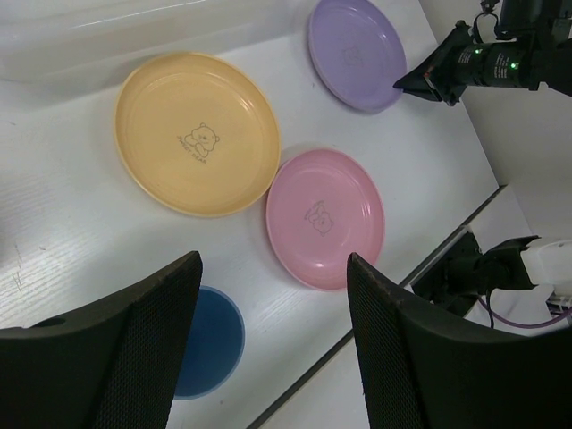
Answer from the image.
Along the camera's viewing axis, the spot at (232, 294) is 42.1 cm out.
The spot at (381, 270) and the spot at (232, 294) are 24.4 cm apart.
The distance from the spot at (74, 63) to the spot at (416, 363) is 43.5 cm.
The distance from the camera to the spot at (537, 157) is 69.1 cm.
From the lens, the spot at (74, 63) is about 36.8 cm away.
